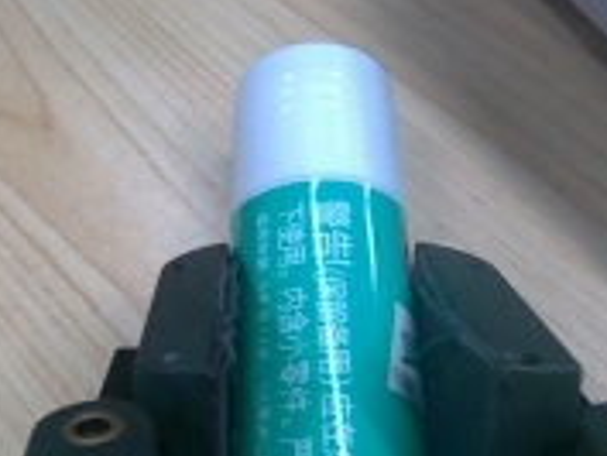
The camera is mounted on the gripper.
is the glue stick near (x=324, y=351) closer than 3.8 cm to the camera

no

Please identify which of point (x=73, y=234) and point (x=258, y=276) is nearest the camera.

point (x=258, y=276)

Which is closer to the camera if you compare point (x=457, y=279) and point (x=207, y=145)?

point (x=457, y=279)

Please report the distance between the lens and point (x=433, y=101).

14 cm

